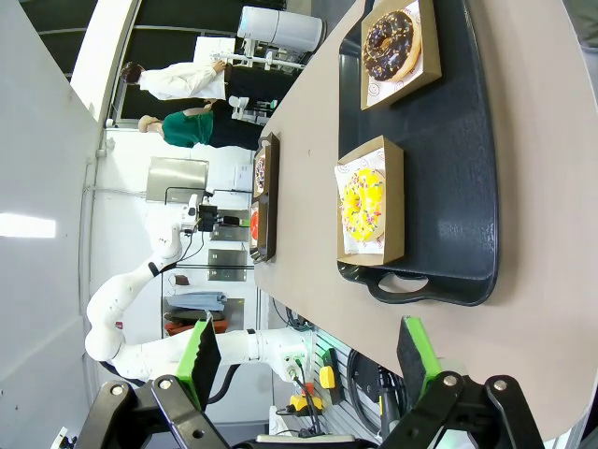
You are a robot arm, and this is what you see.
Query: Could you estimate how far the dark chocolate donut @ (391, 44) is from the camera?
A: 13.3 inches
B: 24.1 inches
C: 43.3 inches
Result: A
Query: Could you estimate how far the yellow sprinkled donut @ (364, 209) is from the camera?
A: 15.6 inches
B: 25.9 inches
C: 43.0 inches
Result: A
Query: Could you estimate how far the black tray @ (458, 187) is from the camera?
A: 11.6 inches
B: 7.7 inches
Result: A
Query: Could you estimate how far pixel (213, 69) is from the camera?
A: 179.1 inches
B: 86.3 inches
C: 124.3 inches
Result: B
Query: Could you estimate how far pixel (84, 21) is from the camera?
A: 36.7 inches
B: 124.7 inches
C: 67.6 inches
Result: B
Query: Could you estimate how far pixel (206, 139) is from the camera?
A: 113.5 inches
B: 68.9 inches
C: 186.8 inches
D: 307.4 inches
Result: A
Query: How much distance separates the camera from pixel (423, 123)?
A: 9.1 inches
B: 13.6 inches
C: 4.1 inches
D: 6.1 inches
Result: B
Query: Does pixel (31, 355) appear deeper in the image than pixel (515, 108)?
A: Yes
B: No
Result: A
